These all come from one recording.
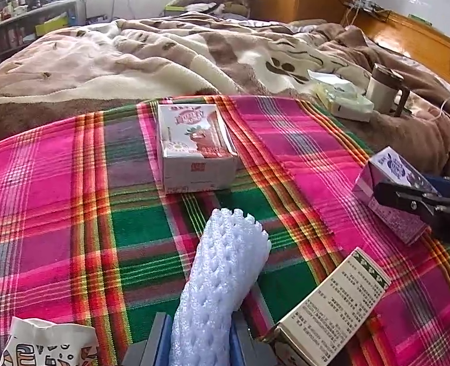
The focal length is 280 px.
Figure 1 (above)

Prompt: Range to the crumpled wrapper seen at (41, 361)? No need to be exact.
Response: Somewhere near 77 millimeters.

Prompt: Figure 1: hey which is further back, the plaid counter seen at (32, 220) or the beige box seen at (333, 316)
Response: The plaid counter is farther.

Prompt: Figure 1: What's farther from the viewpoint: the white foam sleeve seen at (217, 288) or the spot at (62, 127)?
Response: It would be the spot at (62, 127).

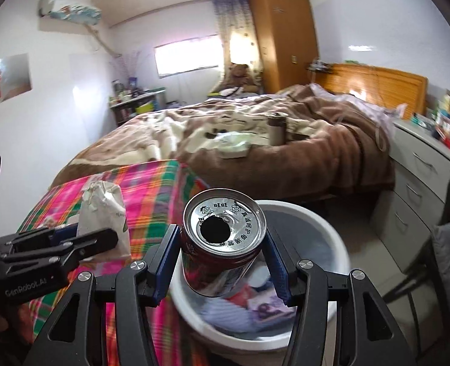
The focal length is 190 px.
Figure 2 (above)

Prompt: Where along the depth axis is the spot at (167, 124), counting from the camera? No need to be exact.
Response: Approximately 1011 millimeters.

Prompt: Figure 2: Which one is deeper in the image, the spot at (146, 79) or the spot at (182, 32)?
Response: The farther one is the spot at (146, 79).

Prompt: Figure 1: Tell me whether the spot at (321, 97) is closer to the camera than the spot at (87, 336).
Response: Nope

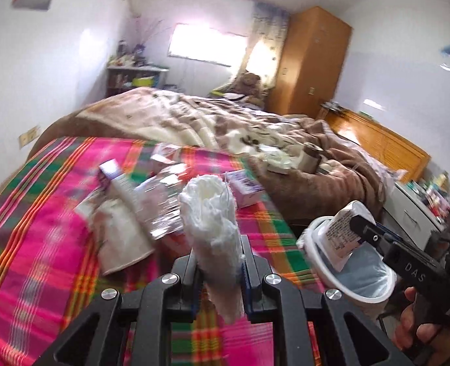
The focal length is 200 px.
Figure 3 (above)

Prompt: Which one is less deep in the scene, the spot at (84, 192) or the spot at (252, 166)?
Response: The spot at (84, 192) is the nearer one.

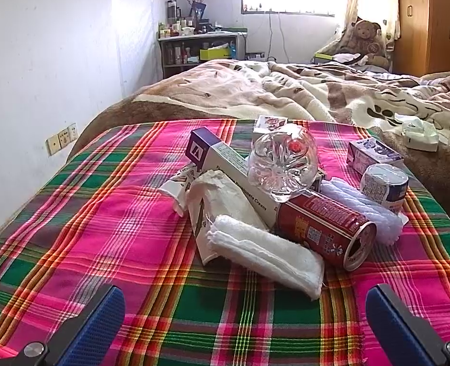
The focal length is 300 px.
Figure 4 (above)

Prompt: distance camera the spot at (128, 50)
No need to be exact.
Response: I'd estimate 1933 millimeters.

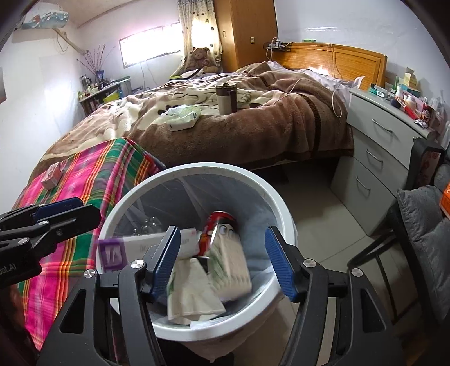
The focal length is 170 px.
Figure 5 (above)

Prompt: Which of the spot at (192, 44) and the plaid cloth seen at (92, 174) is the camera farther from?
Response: The spot at (192, 44) is further.

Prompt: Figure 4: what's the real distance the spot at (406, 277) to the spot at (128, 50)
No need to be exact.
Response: The distance is about 2199 millimeters.

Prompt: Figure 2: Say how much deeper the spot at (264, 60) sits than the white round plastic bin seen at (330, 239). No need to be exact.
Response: I'd say 1799 millimeters.

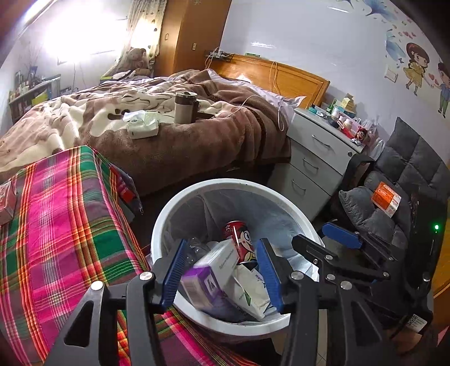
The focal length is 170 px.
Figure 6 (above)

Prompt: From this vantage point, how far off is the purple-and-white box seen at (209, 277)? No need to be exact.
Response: 175 millimeters, roughly.

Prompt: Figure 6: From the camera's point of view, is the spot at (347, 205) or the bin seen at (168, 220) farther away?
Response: It would be the spot at (347, 205).

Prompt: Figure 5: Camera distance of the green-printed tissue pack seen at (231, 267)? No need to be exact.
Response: Maybe 197 millimeters.

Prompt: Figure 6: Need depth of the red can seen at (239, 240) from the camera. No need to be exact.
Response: Depth: 287 millimeters.

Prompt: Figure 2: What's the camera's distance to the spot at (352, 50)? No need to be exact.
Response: 1018 millimeters, roughly.

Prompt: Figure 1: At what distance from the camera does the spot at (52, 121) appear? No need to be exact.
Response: Estimated at 372 millimeters.

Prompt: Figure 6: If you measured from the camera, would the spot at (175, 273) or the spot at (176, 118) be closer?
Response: That would be the spot at (175, 273).

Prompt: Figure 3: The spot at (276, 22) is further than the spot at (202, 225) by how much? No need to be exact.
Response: About 1937 millimeters further away.

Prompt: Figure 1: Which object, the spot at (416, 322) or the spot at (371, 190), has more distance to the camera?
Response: It would be the spot at (371, 190).

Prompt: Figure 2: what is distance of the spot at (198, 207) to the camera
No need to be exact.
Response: I'd say 106 millimeters.

